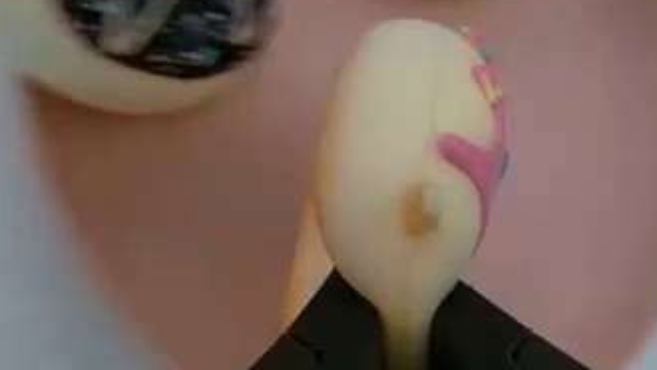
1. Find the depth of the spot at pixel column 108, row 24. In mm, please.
129 millimetres.
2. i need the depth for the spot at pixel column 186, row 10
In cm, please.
Maybe 14.1 centimetres.
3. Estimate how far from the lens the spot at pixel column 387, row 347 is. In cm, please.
Roughly 8.4 centimetres.
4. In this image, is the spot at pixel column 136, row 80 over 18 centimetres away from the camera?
No
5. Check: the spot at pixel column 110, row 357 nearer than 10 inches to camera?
Yes
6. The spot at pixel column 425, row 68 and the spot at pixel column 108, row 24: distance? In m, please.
Close to 0.067 metres.
